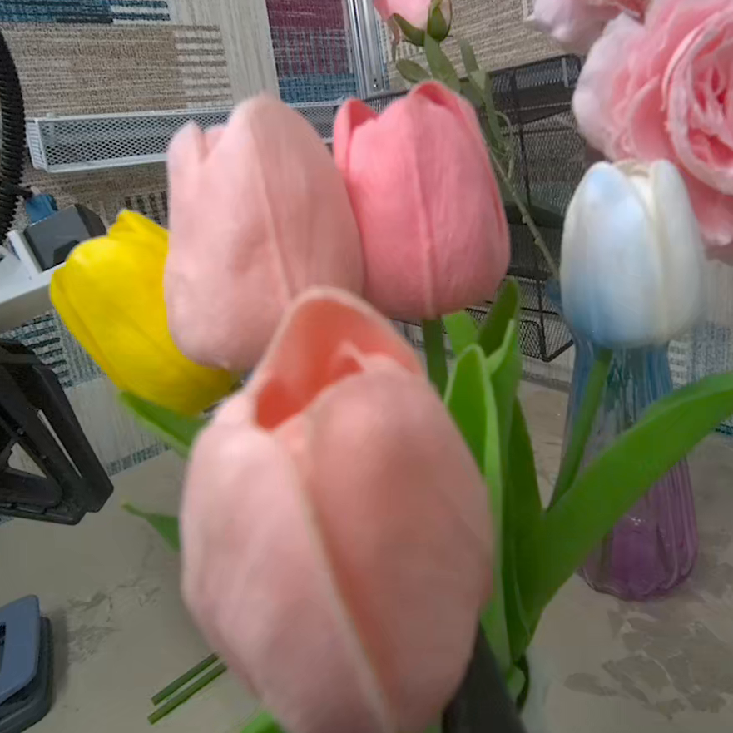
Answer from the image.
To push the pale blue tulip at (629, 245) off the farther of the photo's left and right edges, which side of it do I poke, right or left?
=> Right.
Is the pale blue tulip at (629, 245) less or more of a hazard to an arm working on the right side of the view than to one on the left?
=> More.
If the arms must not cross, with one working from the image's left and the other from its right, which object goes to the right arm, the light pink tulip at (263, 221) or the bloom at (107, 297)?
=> The light pink tulip.
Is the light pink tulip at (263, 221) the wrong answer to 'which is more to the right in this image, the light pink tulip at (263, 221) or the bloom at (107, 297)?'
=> No.
